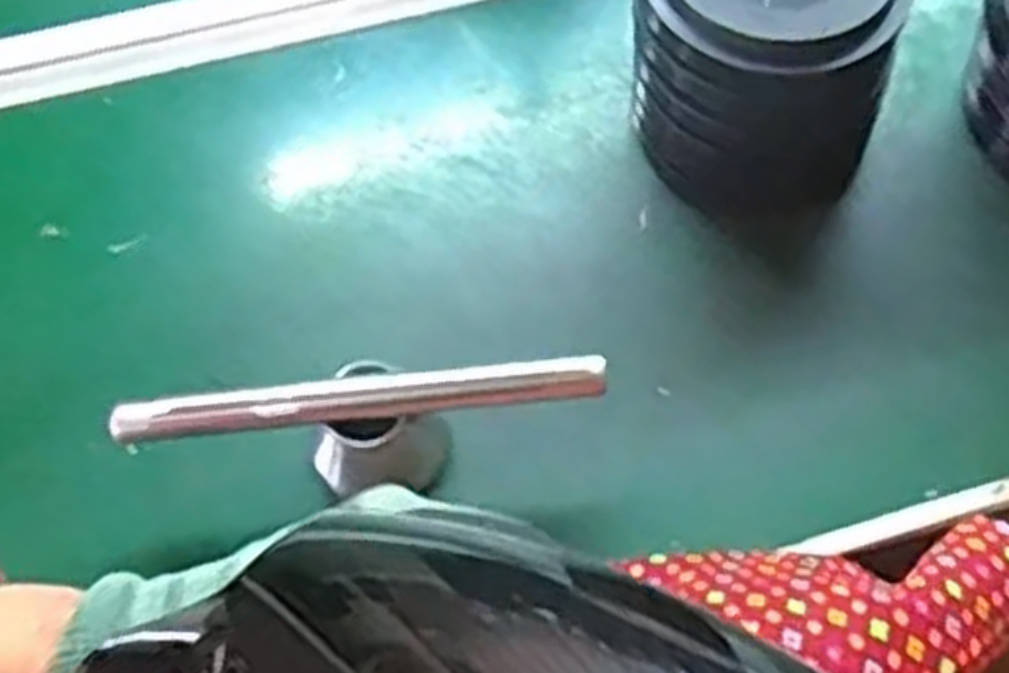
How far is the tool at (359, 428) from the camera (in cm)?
53.9
